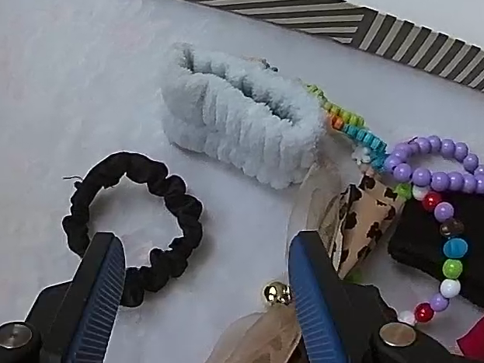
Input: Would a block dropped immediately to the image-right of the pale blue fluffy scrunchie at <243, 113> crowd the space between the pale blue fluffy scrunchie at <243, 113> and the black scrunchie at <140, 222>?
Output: no
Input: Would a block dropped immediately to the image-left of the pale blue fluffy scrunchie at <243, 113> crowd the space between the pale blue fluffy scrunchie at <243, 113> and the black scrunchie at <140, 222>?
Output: yes
